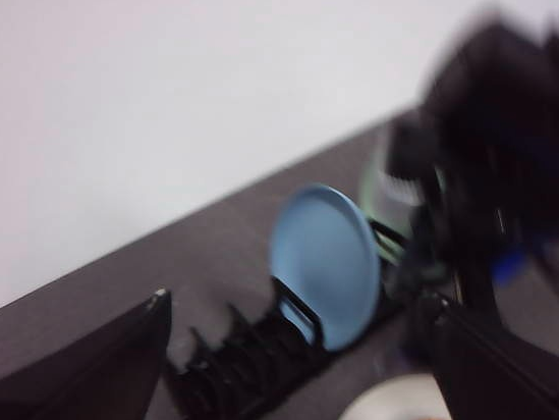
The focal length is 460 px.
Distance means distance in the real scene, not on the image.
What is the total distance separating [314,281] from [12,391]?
525mm

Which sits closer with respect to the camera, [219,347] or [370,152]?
[219,347]

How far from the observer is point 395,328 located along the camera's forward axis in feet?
1.880

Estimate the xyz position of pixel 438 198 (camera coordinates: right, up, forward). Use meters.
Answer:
(0.105, 0.008, 0.304)

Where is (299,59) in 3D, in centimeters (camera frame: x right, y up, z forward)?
(4.1, 30.3, 93.3)

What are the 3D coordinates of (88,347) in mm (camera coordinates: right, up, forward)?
(-39, -28, 97)

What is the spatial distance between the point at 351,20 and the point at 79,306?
2.463 ft

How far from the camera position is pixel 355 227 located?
53.2 centimetres

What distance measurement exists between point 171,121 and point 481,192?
2.192ft

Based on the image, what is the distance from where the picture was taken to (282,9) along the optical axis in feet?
2.886

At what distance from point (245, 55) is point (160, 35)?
16.1 cm

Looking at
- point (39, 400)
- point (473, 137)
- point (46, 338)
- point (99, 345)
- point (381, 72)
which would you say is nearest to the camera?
point (39, 400)

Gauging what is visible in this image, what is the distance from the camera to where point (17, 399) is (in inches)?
2.98

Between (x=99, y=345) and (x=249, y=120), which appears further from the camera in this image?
(x=249, y=120)

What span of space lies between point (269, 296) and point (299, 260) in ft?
0.326

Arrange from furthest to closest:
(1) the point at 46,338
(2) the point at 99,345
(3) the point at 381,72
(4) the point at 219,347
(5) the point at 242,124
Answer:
(3) the point at 381,72
(5) the point at 242,124
(1) the point at 46,338
(4) the point at 219,347
(2) the point at 99,345

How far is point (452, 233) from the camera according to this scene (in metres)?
0.303

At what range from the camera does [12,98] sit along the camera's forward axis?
716 mm

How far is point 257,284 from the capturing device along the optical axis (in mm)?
710

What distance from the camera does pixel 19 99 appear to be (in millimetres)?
721

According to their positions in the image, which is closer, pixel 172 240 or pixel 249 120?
pixel 172 240

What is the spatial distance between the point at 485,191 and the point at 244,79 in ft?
2.241

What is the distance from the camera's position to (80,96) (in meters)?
0.761
